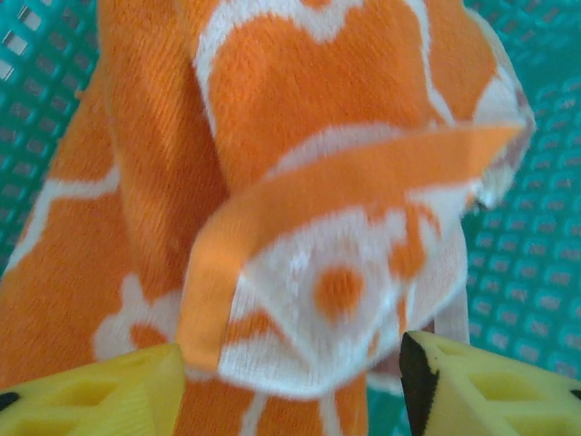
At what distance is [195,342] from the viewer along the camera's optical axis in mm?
101

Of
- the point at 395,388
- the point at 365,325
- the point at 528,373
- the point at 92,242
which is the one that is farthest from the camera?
the point at 395,388

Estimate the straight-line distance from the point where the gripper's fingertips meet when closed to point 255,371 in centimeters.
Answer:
1.5

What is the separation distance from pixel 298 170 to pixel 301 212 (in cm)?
1.2

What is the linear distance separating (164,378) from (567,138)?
18.0 cm

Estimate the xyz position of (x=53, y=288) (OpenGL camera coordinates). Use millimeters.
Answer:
(-79, -24, -120)

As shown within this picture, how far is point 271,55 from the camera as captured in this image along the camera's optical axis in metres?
0.10

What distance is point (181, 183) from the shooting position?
0.11m

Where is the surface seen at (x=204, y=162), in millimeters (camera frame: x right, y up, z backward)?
(-26, 18, -114)

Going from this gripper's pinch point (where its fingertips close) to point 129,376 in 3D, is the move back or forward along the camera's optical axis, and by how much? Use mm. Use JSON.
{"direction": "back", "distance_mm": 22}

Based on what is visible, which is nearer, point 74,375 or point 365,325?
point 74,375

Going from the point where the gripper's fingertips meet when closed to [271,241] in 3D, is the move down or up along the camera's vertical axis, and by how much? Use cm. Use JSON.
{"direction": "up", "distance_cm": 2.9}

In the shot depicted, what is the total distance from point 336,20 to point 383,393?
15.8 cm

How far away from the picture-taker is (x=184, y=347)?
0.335ft

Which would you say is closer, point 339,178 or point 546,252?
point 339,178

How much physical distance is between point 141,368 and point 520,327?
13.9 centimetres

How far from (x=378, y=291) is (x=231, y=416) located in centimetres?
7.9

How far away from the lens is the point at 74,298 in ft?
0.40

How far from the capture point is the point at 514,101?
5.67 inches

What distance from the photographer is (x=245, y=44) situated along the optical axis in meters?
0.10

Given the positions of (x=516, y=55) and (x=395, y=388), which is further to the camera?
(x=516, y=55)

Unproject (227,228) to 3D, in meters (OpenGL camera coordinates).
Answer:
(-0.016, -0.003, -0.095)

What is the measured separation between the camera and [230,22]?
0.10 metres

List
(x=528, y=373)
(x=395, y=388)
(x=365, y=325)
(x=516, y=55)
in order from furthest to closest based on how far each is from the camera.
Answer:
1. (x=516, y=55)
2. (x=395, y=388)
3. (x=365, y=325)
4. (x=528, y=373)

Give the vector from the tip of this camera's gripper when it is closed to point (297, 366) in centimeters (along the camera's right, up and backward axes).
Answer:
(0.2, -0.6, -0.6)

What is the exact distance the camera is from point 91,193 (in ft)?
0.42

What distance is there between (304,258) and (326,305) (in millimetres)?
14
